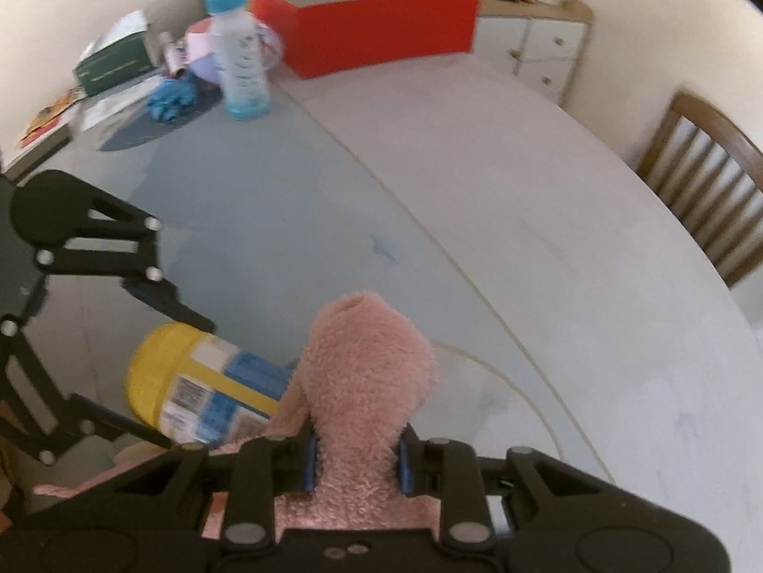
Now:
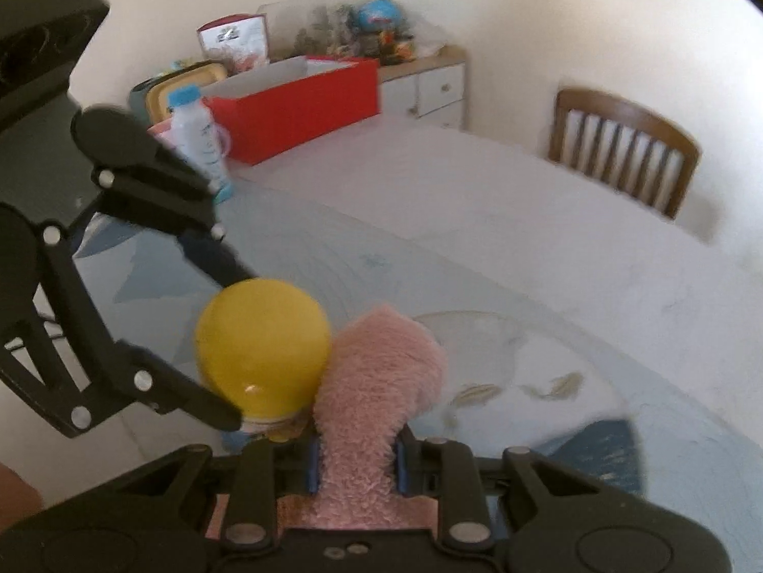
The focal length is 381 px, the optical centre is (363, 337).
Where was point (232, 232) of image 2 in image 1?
[248, 163]
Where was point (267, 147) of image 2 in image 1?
[325, 63]
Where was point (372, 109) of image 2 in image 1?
[463, 45]
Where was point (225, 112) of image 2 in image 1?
[284, 18]
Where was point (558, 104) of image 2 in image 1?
[673, 105]
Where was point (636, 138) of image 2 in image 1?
[741, 178]
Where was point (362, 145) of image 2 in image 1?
[433, 86]
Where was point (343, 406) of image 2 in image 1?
moved
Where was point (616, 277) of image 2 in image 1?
[645, 358]
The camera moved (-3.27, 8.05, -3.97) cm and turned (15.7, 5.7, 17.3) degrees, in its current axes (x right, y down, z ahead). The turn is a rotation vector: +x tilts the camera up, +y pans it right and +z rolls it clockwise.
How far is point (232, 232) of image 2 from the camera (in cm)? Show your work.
Same point in image 1: (248, 163)
Lens distortion: too large to triangulate
Depth by eye ~ 38.8 cm
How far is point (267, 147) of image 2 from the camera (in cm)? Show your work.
Same point in image 1: (325, 63)
Lens distortion: too large to triangulate
Depth by eye ~ 48.9 cm
